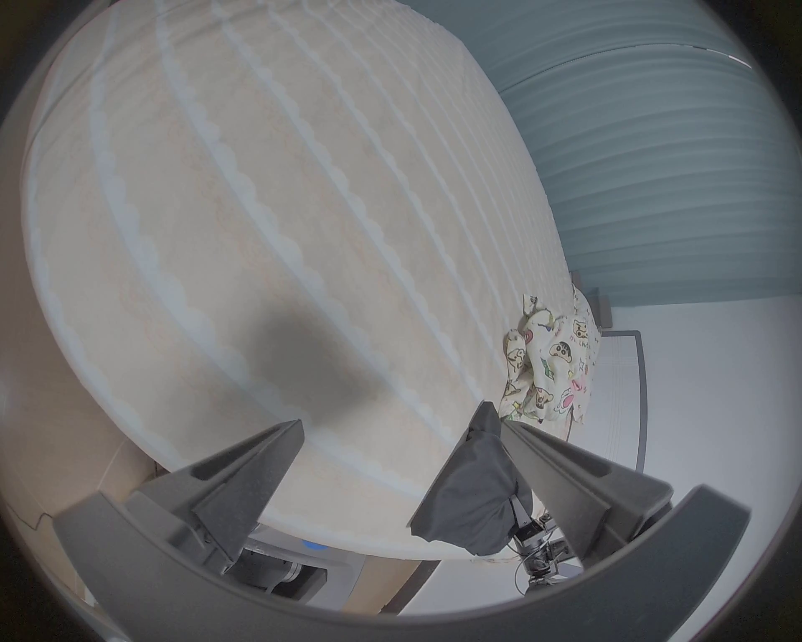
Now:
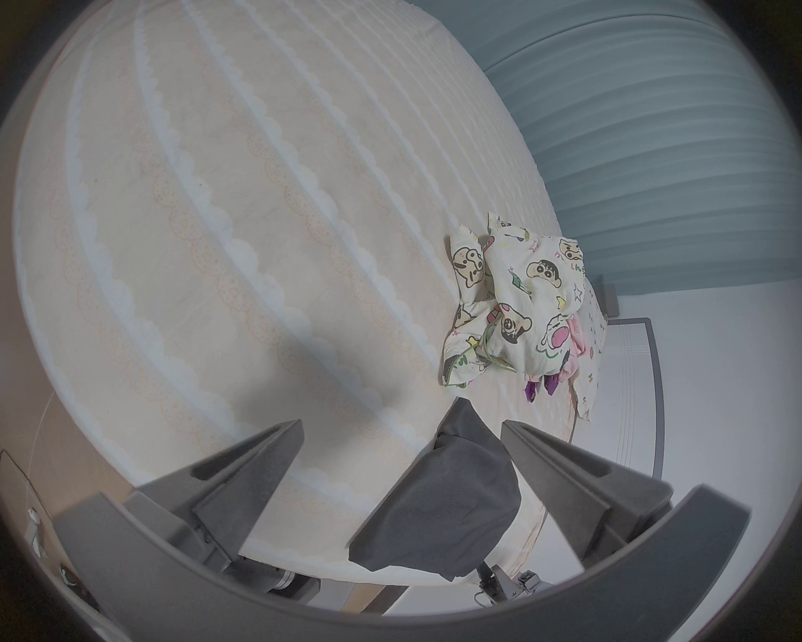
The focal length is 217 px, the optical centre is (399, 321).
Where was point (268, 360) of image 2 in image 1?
[440, 455]
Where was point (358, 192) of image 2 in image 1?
[469, 336]
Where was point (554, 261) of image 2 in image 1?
[568, 342]
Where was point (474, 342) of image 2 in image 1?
[517, 405]
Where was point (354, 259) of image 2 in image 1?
[469, 384]
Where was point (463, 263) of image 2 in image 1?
[514, 358]
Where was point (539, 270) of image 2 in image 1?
[558, 349]
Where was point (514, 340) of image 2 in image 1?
[542, 407]
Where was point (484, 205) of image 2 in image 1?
[521, 289]
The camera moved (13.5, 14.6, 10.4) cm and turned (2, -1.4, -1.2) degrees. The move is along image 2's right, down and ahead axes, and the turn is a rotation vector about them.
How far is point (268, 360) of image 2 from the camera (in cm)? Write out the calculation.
Same point in image 1: (440, 455)
Lens distortion: too large to triangulate
Depth: about 12.4 cm
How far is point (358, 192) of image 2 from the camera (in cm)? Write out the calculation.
Same point in image 1: (469, 336)
Lens distortion: too large to triangulate
Depth: about 17.3 cm
